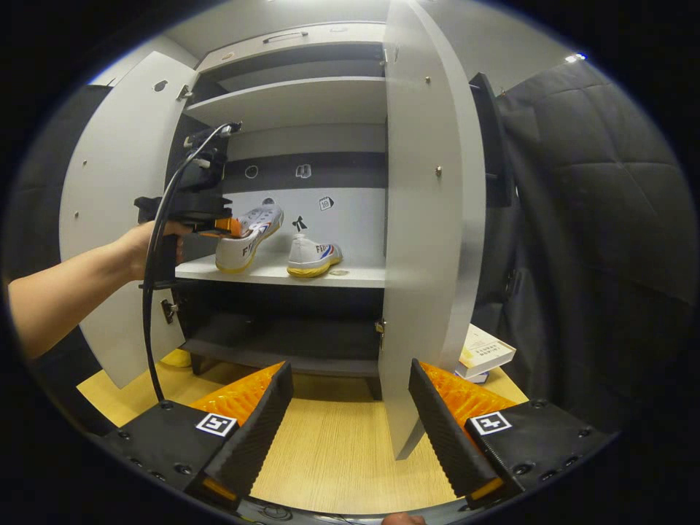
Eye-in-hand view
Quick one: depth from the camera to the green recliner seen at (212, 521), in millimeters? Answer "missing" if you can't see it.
missing

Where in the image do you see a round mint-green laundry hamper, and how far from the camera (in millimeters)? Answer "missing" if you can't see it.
missing

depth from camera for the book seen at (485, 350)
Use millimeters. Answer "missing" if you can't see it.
Depth: 478 mm.

